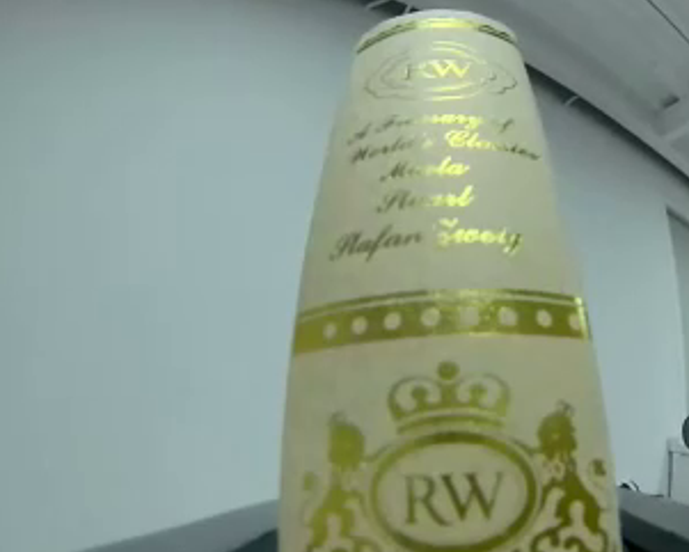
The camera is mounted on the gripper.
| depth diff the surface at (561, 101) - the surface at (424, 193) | 1.46 m |
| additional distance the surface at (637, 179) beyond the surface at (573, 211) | 0.24 m |
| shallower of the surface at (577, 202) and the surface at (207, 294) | The surface at (207, 294) |
